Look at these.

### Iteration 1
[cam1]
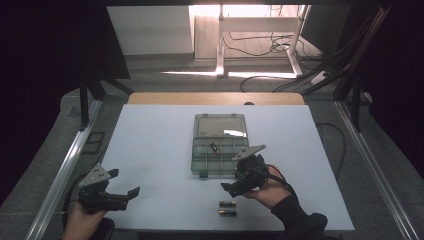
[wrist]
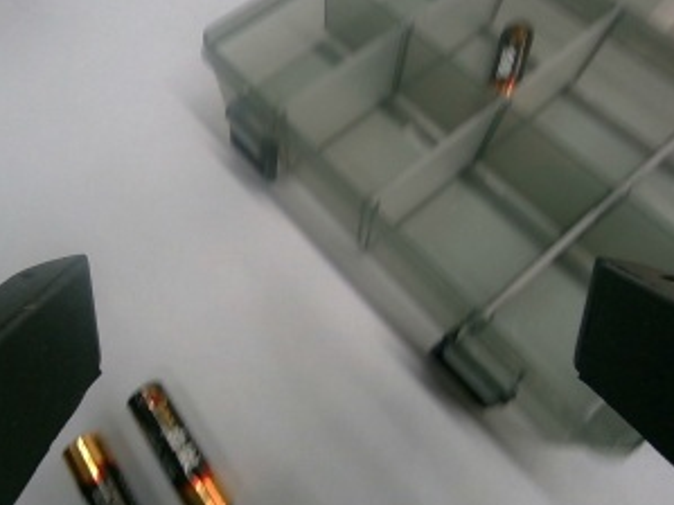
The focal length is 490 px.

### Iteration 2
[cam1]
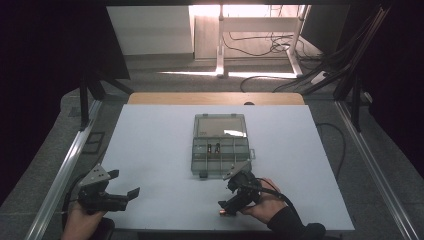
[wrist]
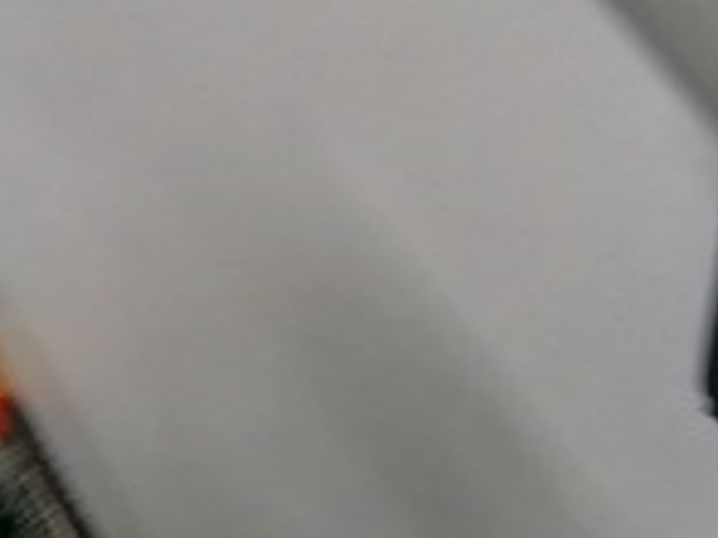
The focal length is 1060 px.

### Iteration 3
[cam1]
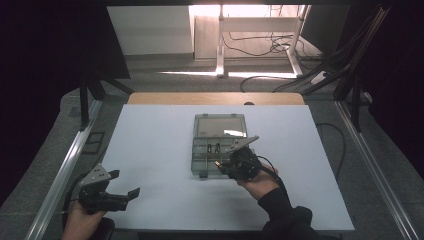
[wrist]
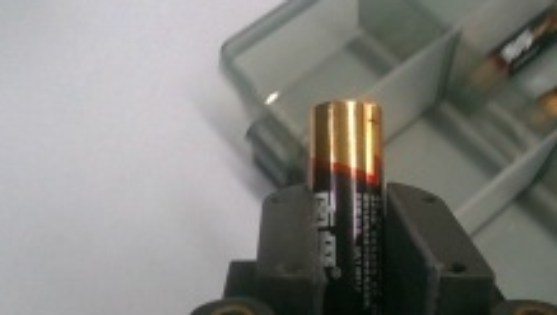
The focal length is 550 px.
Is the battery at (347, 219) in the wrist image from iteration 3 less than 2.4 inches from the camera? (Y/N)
N
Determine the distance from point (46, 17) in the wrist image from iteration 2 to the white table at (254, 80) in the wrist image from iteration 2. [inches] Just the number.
1.4
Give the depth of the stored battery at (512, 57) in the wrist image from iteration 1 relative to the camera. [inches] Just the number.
8.5
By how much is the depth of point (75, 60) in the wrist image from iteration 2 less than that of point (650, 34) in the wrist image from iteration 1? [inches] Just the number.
1.4
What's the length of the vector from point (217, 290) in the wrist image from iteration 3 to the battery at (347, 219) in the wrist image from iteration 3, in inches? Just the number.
4.6
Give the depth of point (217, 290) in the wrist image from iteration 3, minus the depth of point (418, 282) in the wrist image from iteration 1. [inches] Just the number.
1.5
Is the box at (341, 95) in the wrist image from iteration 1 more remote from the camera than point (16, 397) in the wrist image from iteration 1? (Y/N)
Y
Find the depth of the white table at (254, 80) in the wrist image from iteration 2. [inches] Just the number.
6.3
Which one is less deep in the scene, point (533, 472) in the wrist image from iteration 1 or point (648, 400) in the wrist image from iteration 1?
point (648, 400) in the wrist image from iteration 1
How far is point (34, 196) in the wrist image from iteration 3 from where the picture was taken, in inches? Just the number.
9.1
